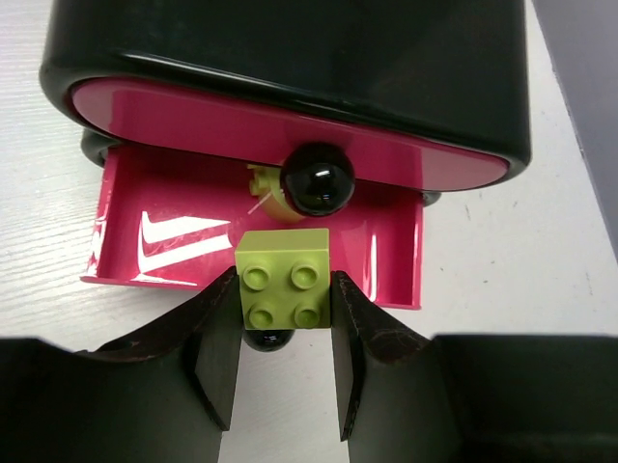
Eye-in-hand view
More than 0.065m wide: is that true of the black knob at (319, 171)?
no

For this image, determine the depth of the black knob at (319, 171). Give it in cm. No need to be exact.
14

